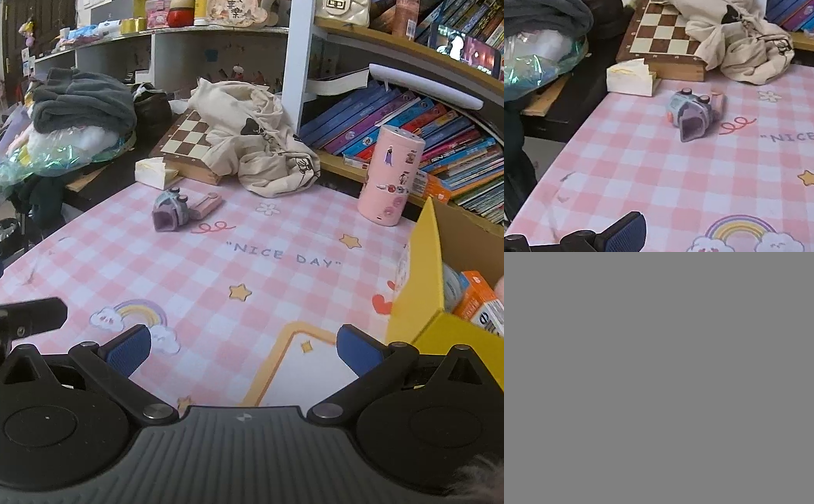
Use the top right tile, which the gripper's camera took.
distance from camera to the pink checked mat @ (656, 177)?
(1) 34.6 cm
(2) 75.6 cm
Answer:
1
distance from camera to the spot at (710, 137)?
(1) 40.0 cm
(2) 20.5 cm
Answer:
1
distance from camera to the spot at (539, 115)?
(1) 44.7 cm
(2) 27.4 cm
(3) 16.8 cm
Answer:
1
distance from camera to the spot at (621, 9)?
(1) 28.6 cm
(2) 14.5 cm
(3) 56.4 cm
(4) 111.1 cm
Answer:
3
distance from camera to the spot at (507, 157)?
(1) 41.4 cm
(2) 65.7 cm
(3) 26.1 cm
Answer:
1
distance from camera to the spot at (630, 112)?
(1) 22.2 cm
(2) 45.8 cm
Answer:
2
